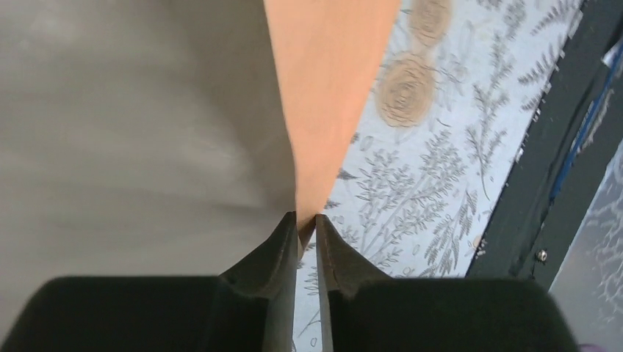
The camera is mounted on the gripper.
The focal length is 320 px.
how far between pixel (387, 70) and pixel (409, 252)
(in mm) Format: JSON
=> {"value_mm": 121}
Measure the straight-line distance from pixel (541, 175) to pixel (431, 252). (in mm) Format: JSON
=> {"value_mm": 113}
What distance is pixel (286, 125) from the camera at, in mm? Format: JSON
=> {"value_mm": 152}
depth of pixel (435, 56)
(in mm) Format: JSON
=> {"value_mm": 175}
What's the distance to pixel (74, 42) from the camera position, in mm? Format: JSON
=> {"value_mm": 111}
